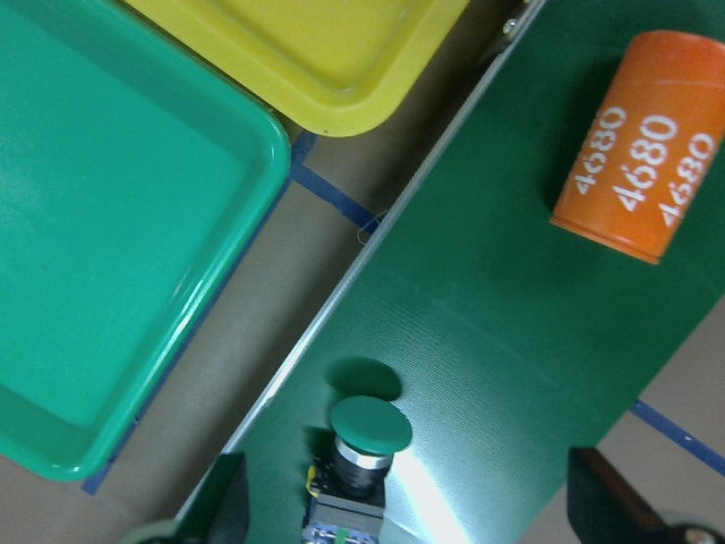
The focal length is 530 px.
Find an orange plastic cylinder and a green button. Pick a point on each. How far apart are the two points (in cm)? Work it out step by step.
Orange plastic cylinder: at (650, 146), depth ≈ 19.7 cm
Green button: at (366, 422), depth ≈ 25.2 cm
Offset across the image ≈ 15.9 cm
Depth offset = 25.2 - 19.7 = 5.5 cm
Distance = sqrt(offset across the image^2 + depth offset^2) = sqrt(15.9^2 + 5.5^2) = 16.8 cm
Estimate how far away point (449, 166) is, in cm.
23.3
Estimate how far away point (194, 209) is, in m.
0.30
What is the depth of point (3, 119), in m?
0.28
